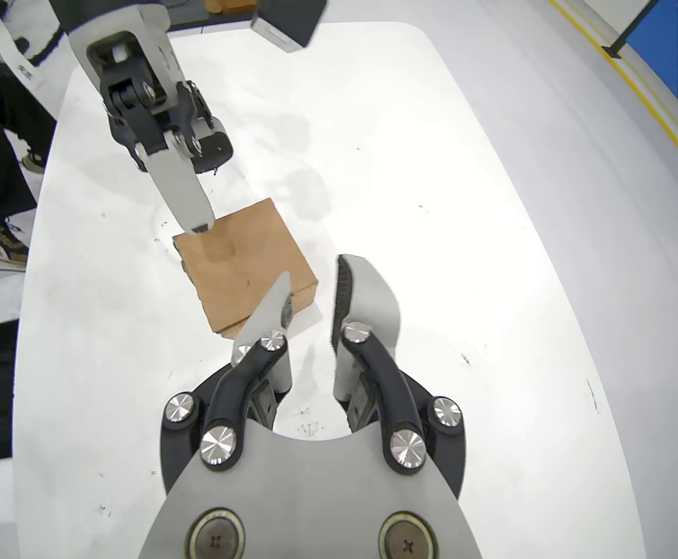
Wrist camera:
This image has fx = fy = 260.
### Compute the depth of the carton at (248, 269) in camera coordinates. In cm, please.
Approximately 18.7 centimeters.

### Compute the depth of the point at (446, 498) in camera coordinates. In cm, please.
Approximately 5.0 centimeters.

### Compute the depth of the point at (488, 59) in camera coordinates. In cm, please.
Approximately 141.6 centimeters.

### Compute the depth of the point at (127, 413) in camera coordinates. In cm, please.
Approximately 22.5 centimeters.

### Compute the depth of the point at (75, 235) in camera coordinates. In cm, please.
Approximately 27.7 centimeters.

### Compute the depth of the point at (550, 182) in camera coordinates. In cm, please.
Approximately 114.1 centimeters.

